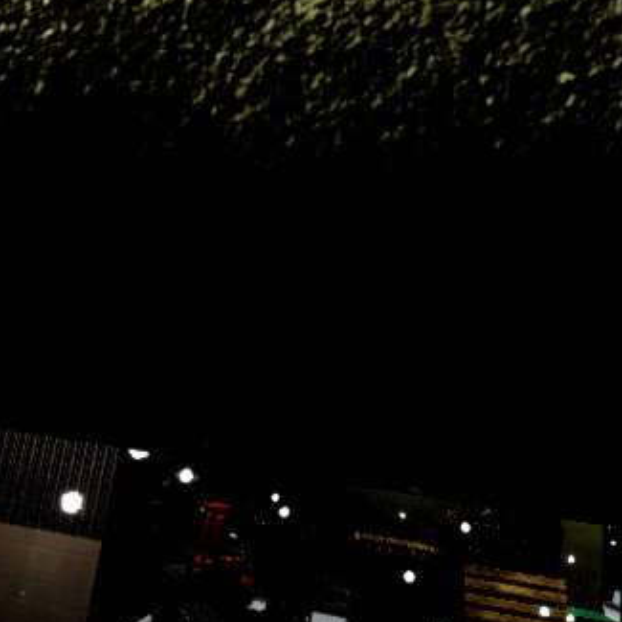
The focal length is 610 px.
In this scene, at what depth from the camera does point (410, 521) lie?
62.1 ft

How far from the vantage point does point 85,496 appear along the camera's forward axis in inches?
339

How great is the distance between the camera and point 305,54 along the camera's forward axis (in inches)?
24.5

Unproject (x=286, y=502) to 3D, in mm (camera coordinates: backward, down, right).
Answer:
(-19186, 6279, -901)

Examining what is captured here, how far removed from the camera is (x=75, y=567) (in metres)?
8.32

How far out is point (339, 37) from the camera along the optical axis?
62 cm

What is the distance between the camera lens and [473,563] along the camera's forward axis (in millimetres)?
13497

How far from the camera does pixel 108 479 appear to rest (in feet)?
28.5

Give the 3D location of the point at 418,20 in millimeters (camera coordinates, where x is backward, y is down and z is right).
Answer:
(-620, -267, 95)

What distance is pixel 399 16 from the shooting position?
2.04ft

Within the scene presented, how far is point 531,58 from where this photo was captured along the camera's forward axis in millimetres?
609
